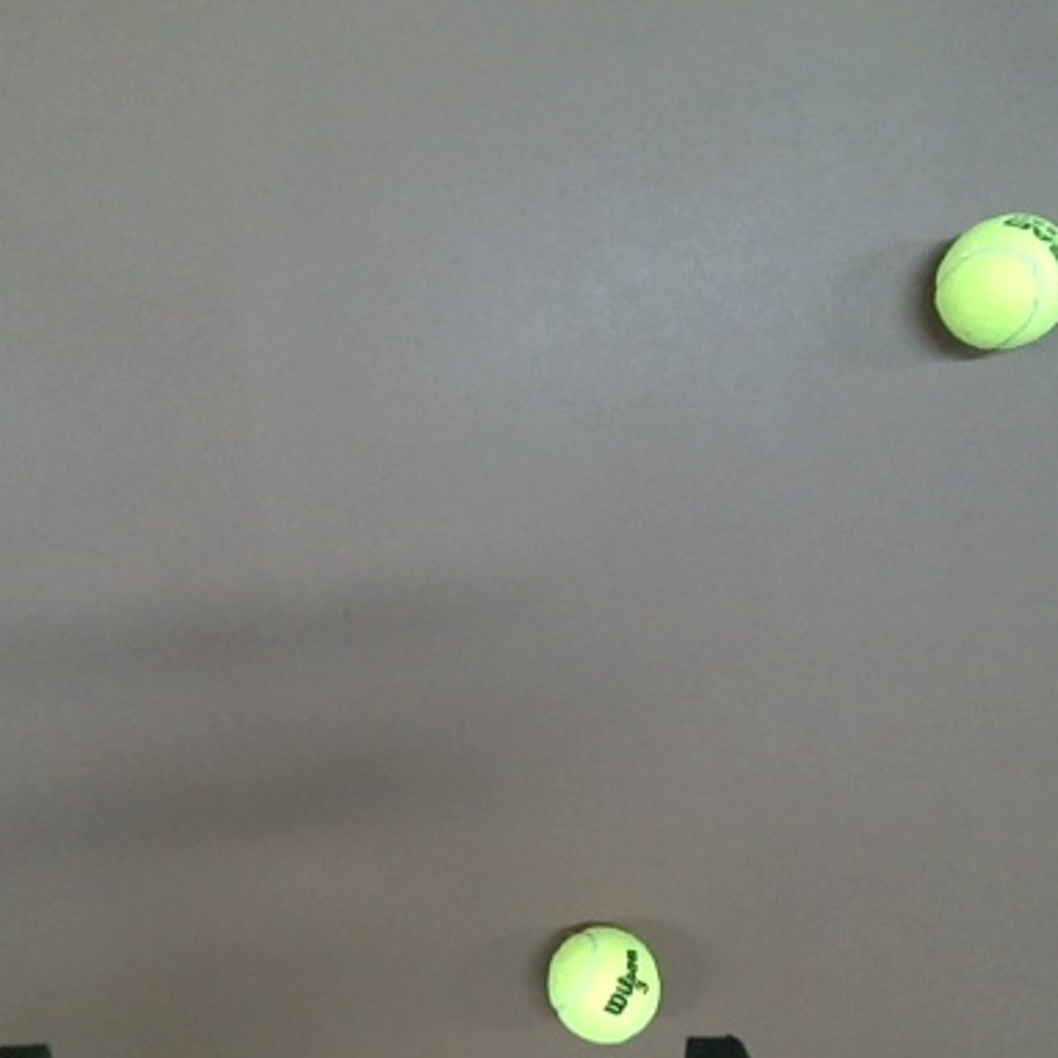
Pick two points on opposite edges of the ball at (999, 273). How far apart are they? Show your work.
Actual size ≈ 6.6 cm
Endpoints: (962, 236), (1053, 328)
Size in pixels = √((1053 − 962)² + (328 − 236)²) = 129 px
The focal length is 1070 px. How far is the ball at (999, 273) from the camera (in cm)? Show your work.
Distance = focal length × actual size / size in pixels = 1070 × 6.6 / 129 = 54.7 cm
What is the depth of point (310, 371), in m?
0.611
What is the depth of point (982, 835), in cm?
65.3
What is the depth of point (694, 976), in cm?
68.4
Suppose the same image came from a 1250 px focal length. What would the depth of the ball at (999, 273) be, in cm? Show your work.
Distance = focal length × actual size / size in pixels = 1250 × 6.6 / 129 = 64.0 cm
